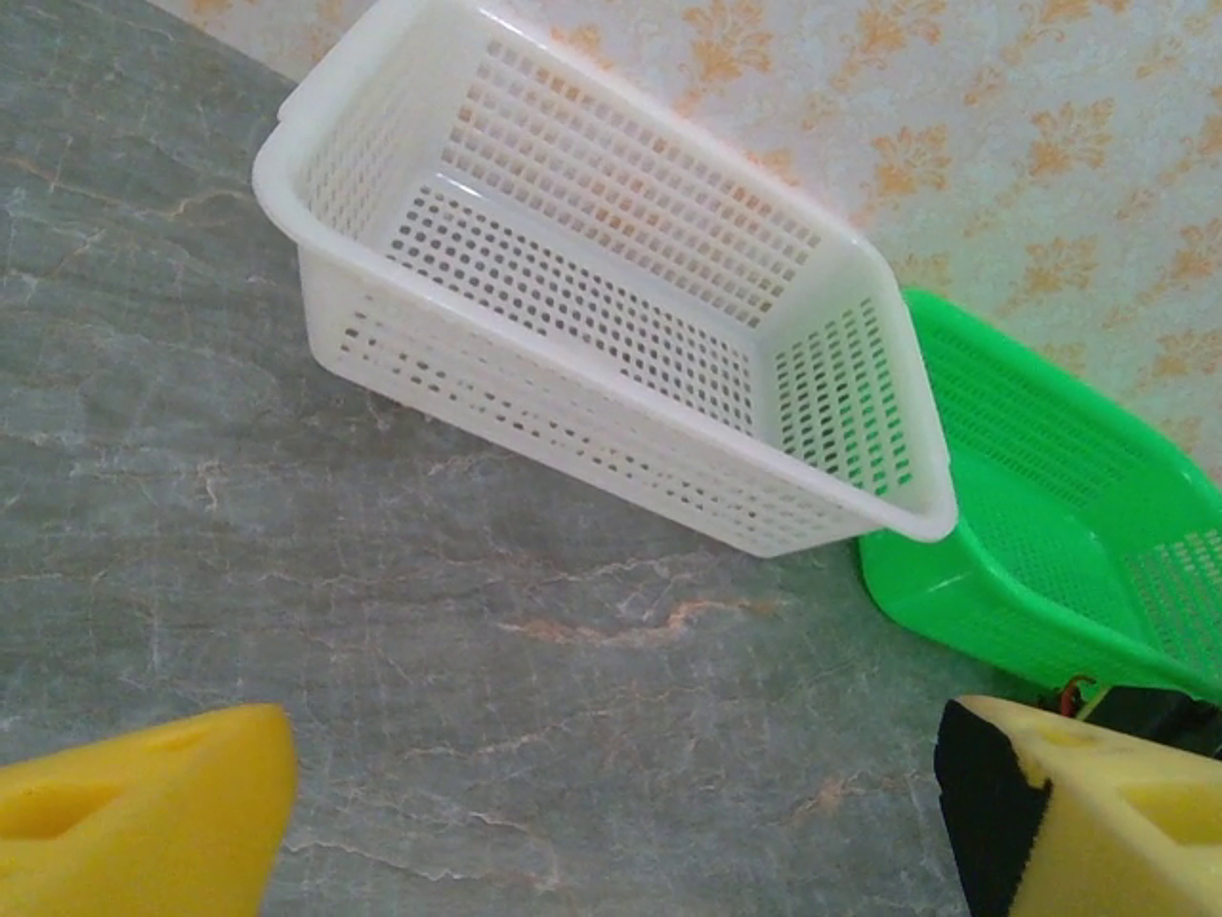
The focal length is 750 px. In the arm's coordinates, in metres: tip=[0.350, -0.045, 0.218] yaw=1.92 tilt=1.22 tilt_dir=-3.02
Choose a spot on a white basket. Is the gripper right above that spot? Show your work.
White basket: at (571, 363)
Spot straight below the gripper: below the picture
Offset right in the picture ≈ 0.040 m
Offset up in the picture ≈ 0.181 m
Picture right, in the arm's axes = (cos(yaw), sin(yaw)) = (cos(1.92), sin(1.92)) = (-0.342, 0.940)
Picture up, in the arm's axes = (-sin(yaw), cos(yaw)) = (-0.940, -0.342)
Move = offset right * picture right + offset up * picture up = 0.040 * (-0.342, 0.940) + 0.181 * (-0.940, -0.342) = (-0.184, -0.024) m
Goal = tip + move = (0.350, -0.045) + (-0.184, -0.024) = (0.166, -0.069) m
Length of the move = sqrt((-0.184)^2 + (-0.024)^2) = 0.186 m
Lined up (within 0.02 m)? 0.186 >= 0.02, so no
